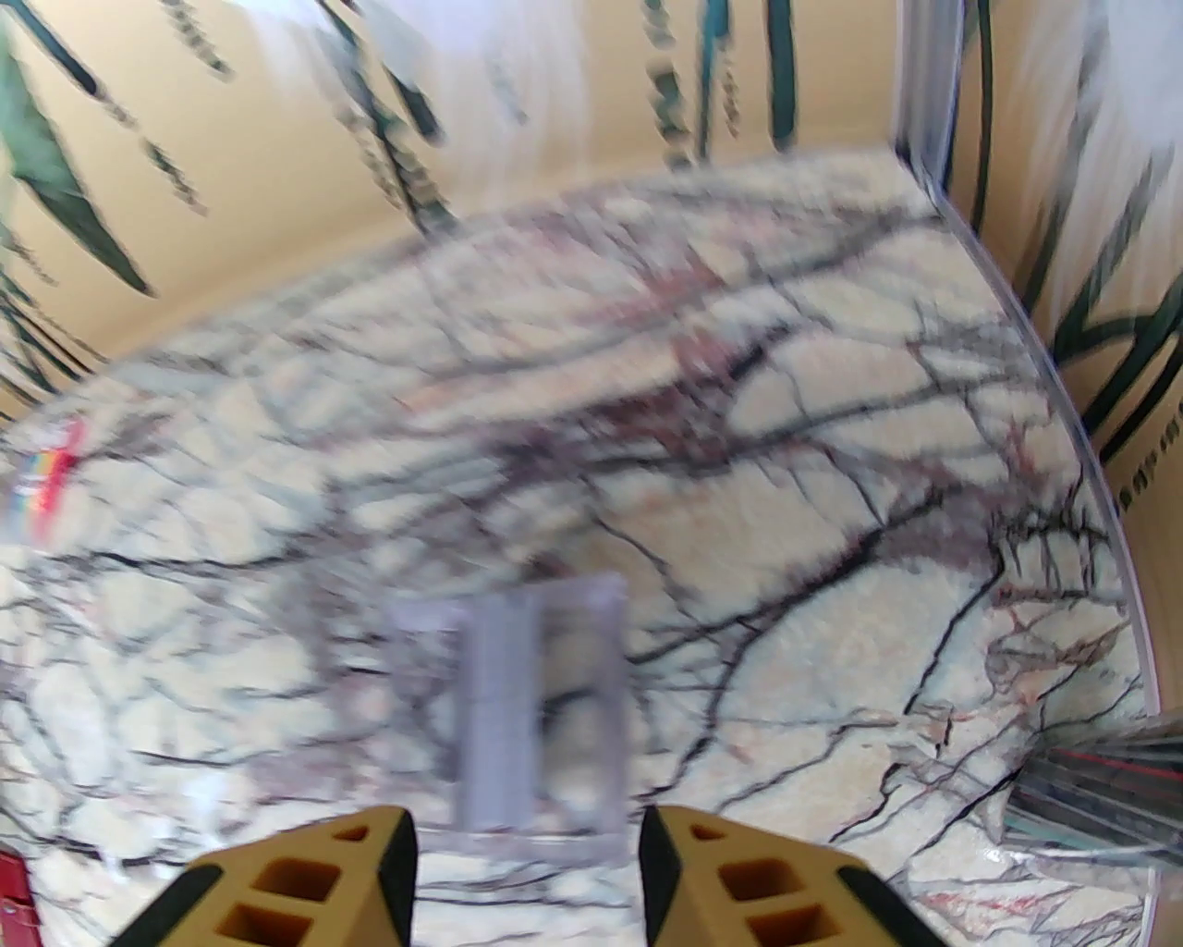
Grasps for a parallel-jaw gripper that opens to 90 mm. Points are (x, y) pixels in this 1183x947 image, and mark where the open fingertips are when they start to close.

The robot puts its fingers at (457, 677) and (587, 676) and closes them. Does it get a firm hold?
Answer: Yes

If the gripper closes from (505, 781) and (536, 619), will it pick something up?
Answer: No

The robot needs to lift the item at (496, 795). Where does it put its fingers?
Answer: [[443, 718], [602, 752]]

